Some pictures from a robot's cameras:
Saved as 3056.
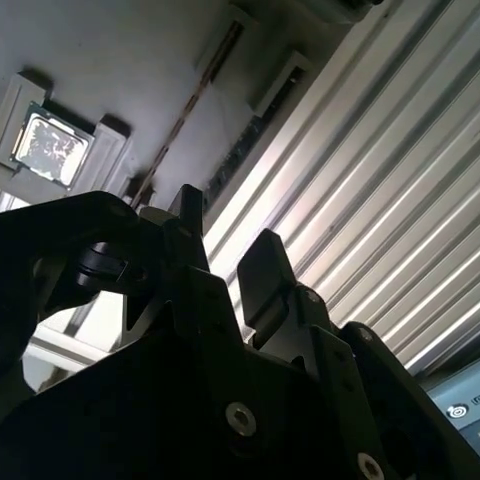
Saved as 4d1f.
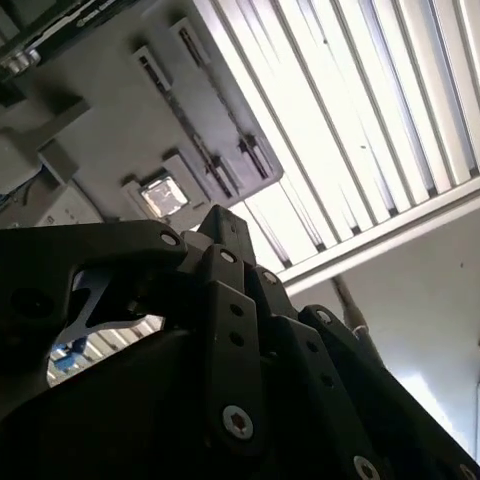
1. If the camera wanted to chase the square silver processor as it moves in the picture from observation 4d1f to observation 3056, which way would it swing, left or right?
left
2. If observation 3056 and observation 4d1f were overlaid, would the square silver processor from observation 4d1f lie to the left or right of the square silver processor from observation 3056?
right
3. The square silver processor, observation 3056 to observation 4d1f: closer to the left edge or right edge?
right edge
